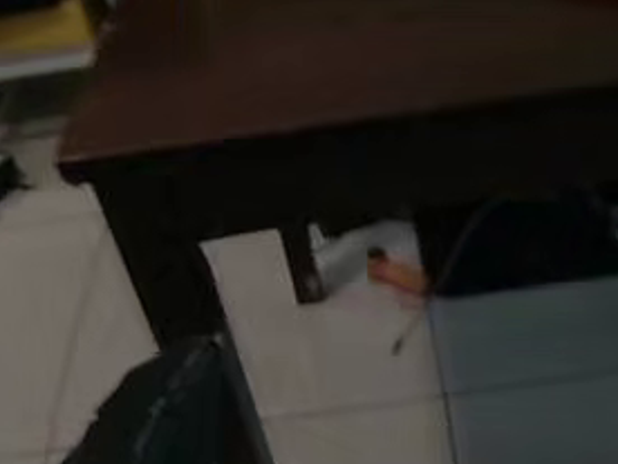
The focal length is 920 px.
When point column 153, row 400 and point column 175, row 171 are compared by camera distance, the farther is point column 175, row 171.
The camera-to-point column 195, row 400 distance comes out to 100 millimeters.
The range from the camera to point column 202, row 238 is 532 millimeters.
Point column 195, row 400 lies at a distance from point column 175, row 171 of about 417 millimeters.
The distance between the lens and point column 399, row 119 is 485 millimeters.
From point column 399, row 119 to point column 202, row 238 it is 133 millimeters.
